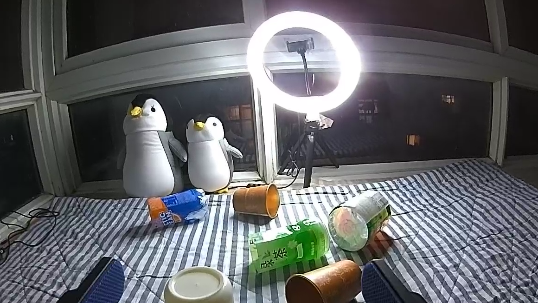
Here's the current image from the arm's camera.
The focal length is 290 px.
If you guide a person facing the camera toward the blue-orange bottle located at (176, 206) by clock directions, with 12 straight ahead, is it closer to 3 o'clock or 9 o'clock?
3 o'clock
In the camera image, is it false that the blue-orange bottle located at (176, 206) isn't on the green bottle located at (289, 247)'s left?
yes
